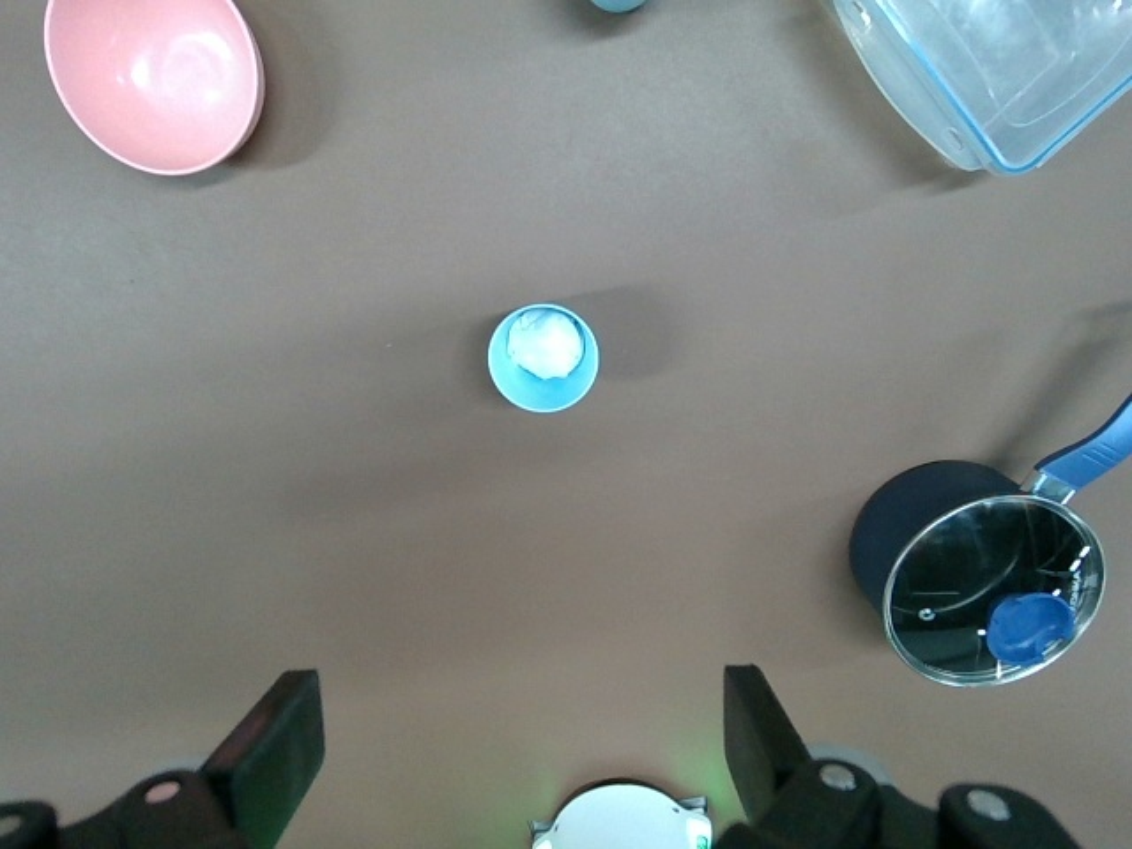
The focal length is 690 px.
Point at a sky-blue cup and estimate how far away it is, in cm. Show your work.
Location: (533, 393)
Edges: (489, 359), (598, 359)
Size in the image = 598 - 489 = 109 px
Physical size ≈ 8.6 cm
Depth = focal length · physical size / size in the image = 690 · 8.6 / 109 = 54.4 cm
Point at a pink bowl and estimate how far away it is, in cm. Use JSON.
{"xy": [160, 80], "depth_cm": 48.1}
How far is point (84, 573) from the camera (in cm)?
61.8
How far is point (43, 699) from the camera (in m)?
0.66
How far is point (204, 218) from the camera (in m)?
0.52
